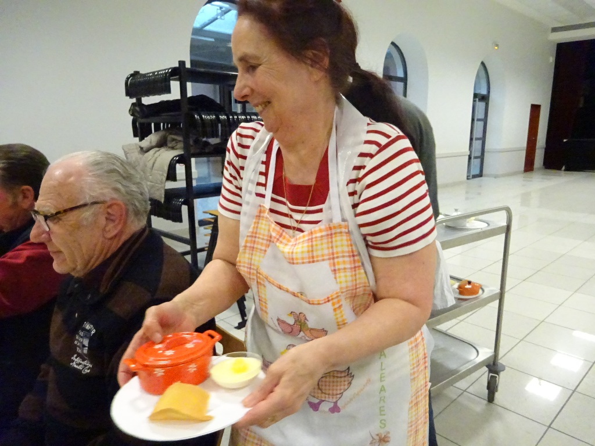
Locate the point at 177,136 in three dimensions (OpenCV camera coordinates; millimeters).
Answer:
(-845, -608, 2922)

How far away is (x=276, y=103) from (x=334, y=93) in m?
0.15

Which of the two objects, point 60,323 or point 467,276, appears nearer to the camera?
point 60,323

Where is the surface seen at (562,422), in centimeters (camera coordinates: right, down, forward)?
(131, 99, 205)

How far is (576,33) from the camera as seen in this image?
11594 mm

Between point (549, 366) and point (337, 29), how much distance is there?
2574mm

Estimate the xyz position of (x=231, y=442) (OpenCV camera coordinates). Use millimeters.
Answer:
(-170, 566, 1070)

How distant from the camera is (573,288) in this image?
3.69 meters

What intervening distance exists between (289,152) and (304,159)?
0.14 ft

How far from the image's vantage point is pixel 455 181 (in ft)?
32.0

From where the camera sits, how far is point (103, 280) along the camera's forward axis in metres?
1.13

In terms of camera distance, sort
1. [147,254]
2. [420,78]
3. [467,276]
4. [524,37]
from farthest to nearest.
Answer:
[524,37] > [420,78] > [467,276] > [147,254]

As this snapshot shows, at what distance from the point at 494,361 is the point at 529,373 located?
458 mm

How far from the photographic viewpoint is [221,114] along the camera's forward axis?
2.82m

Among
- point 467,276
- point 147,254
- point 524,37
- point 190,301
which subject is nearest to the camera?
point 190,301

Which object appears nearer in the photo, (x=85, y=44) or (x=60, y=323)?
(x=60, y=323)

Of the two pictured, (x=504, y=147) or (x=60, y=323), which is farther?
(x=504, y=147)

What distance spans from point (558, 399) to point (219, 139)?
109 inches

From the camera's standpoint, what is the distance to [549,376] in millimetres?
2432

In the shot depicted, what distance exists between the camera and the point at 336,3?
82cm

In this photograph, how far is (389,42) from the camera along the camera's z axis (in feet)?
24.7

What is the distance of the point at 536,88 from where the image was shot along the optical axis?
12.2 metres

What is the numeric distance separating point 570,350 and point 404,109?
7.59 feet
